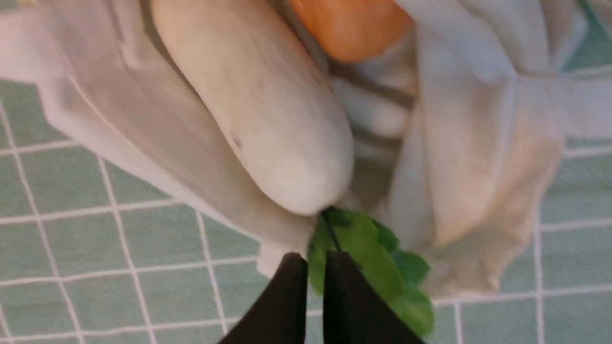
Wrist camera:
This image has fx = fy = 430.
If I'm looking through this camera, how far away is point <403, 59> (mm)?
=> The depth is 214mm.
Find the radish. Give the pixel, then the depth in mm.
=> <267, 109>, 172mm
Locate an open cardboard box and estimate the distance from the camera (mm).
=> I can't spot any open cardboard box.
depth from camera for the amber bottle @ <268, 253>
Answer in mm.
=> I don't see an amber bottle.
